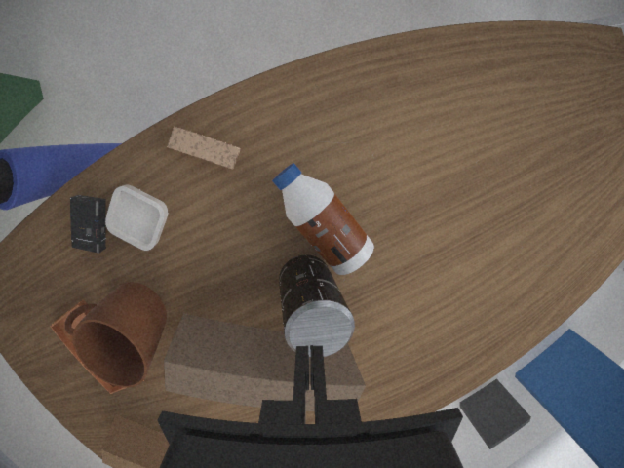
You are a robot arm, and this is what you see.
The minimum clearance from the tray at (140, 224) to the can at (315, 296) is 15.5 centimetres.
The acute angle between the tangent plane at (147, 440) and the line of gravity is 0°.
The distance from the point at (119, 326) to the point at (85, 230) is 13.7 centimetres.
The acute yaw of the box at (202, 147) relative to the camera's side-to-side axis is 22°.
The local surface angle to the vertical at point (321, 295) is 1°.
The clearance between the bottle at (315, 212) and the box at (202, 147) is 4.7 centimetres.
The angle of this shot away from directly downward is 19°.
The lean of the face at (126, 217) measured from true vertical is 90°.
